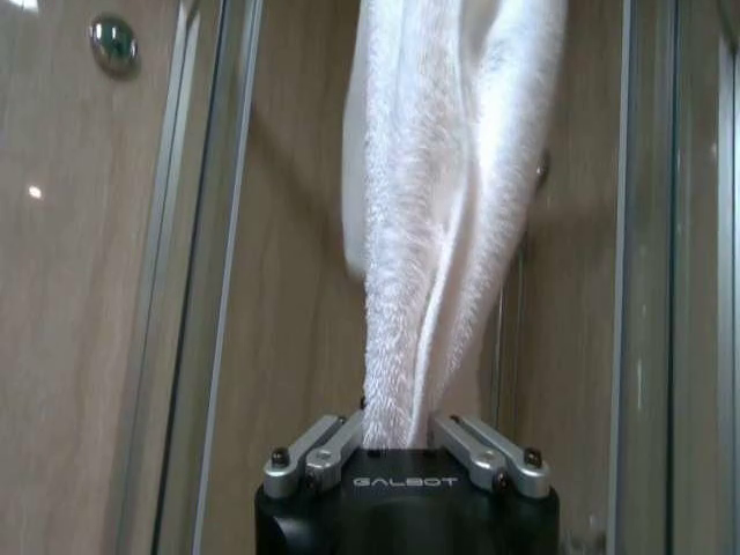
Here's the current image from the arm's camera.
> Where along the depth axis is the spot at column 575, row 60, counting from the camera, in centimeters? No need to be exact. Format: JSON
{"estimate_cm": 102}
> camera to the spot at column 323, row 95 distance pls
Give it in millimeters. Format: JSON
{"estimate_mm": 1137}
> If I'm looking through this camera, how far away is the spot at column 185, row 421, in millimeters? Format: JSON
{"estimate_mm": 520}
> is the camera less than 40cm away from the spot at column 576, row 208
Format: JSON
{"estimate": false}
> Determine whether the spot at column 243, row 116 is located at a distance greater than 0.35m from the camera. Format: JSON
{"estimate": true}
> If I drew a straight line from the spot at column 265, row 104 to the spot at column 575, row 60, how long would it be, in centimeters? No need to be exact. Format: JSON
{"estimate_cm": 85}
